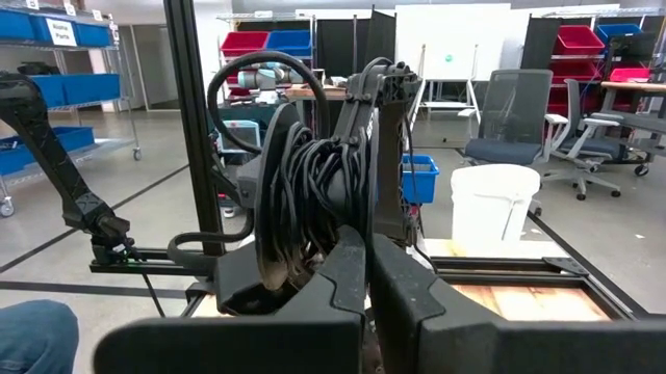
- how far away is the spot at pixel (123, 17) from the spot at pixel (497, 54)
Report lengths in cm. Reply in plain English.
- About 548 centimetres.
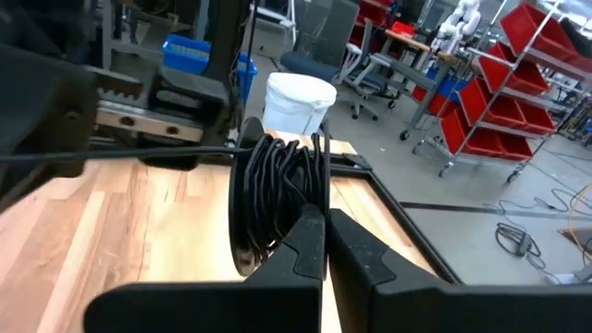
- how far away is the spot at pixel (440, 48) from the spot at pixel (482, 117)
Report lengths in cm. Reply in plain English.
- About 90 centimetres.
